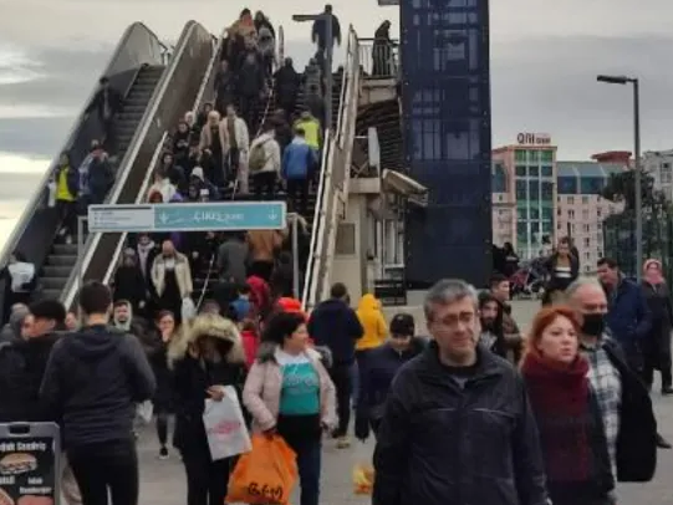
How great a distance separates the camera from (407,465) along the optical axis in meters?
5.54

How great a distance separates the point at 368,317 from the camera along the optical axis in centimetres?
1633

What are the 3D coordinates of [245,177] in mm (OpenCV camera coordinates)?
(-1525, -1264, 24509)

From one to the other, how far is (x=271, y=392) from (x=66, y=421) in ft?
5.97

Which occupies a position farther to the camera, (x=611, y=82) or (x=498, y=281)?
(x=611, y=82)

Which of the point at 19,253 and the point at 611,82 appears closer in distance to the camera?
the point at 19,253

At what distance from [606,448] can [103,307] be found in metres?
3.19

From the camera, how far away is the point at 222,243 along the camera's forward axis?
869 inches

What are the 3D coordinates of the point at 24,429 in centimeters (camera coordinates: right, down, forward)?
(-189, 107, 882)

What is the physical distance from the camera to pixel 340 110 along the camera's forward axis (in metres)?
32.9

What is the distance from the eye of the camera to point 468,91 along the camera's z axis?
43530mm

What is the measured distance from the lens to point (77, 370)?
828 cm

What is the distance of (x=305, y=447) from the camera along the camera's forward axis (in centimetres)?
986

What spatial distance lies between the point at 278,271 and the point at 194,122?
326 inches

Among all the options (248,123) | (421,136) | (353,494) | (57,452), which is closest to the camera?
(57,452)

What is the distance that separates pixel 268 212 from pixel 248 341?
3775 mm

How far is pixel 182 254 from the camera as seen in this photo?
20919 mm

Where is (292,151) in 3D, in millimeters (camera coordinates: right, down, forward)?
(-699, -1627, 23435)

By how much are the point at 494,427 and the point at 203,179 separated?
19067 mm

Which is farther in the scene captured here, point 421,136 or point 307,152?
point 421,136

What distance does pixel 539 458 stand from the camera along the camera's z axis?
5.58 m

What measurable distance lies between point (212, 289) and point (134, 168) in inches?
209

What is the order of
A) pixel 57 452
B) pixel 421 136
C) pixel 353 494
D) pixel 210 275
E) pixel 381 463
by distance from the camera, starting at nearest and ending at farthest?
pixel 381 463 → pixel 57 452 → pixel 353 494 → pixel 210 275 → pixel 421 136
